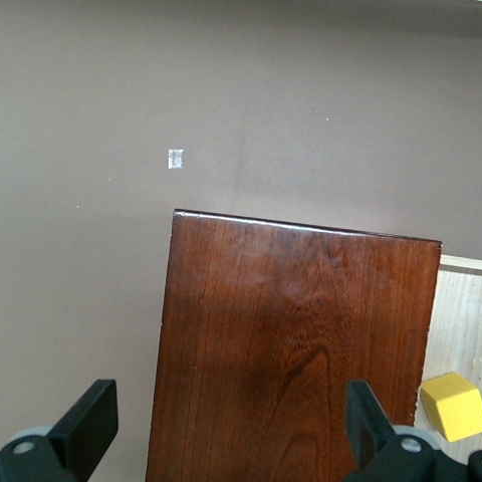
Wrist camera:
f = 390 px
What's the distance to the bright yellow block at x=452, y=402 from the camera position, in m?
0.412 m.
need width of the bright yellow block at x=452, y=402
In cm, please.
6.0 cm.
